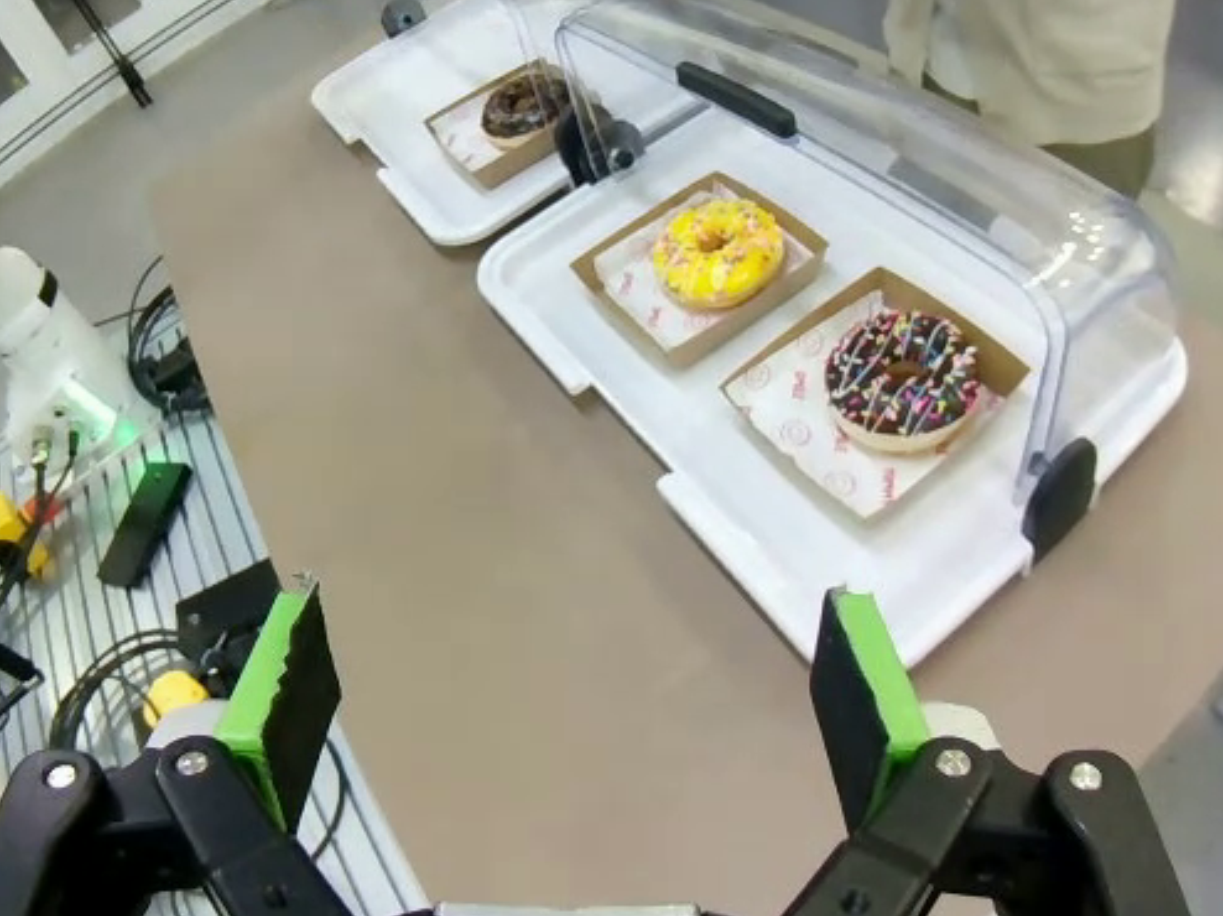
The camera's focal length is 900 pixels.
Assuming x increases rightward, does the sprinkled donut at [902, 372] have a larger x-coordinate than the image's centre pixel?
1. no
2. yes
2.
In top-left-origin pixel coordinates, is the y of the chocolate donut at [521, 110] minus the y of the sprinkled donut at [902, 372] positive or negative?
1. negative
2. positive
1.
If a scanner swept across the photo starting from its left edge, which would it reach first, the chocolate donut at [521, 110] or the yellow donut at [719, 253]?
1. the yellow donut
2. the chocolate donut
2.
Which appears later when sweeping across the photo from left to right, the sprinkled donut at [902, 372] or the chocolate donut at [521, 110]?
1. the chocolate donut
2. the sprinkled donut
2.
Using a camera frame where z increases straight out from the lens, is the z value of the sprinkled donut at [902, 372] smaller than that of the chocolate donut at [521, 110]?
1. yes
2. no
1.
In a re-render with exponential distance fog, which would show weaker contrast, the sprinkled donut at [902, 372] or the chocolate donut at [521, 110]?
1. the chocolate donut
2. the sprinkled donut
1.
